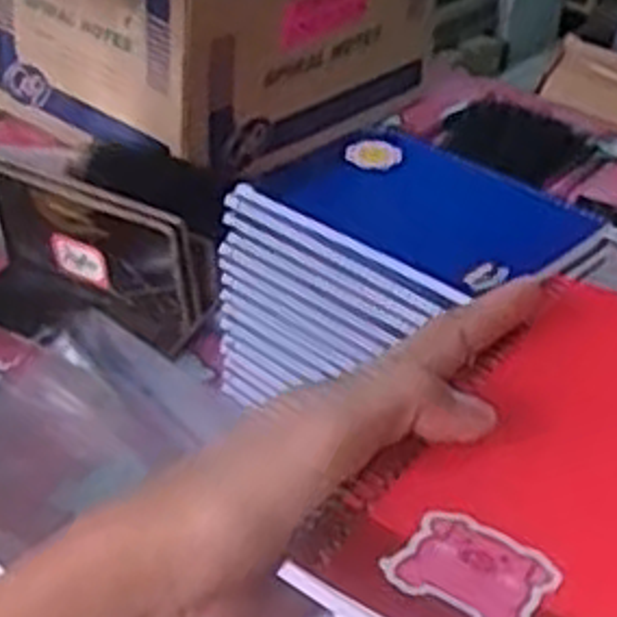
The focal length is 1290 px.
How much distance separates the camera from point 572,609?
345mm

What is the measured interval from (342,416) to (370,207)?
0.550m

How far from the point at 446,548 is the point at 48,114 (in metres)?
1.237

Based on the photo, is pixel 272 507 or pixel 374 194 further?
pixel 374 194

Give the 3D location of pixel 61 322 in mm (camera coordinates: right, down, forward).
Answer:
(-216, 12, 1127)

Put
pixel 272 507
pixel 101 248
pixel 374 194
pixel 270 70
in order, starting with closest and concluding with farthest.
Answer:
pixel 272 507 < pixel 374 194 < pixel 101 248 < pixel 270 70

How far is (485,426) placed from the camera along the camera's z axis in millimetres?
392

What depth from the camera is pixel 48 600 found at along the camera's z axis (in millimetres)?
368

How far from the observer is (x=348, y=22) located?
4.785 feet

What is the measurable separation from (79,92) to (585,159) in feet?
1.945

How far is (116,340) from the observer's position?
3.783 feet

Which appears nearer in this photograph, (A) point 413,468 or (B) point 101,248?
(A) point 413,468

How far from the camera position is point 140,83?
1.361m

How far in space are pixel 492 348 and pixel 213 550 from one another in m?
0.129

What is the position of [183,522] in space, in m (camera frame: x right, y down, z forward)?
(-0.035, 0.060, 0.368)

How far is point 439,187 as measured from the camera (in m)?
0.902

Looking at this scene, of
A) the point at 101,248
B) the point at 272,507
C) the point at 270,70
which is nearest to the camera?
the point at 272,507

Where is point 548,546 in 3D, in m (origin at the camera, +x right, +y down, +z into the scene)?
(0.067, 0.066, 0.364)

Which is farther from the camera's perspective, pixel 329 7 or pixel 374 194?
pixel 329 7

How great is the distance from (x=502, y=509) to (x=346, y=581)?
58 millimetres

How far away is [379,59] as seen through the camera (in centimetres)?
153.0

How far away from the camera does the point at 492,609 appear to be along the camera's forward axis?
1.113ft

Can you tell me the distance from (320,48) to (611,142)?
0.383 m
